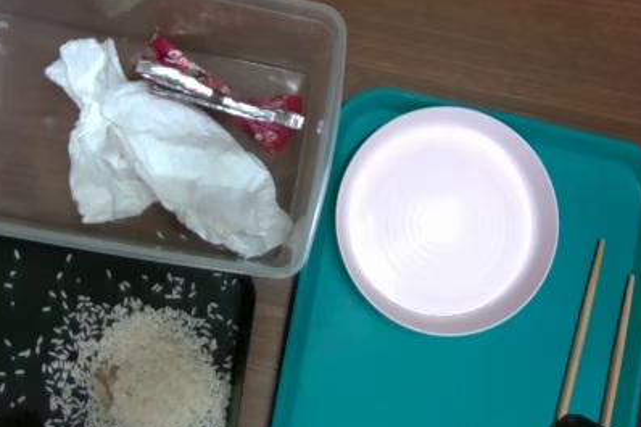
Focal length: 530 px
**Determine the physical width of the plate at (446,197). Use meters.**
0.186

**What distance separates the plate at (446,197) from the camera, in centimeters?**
44.4

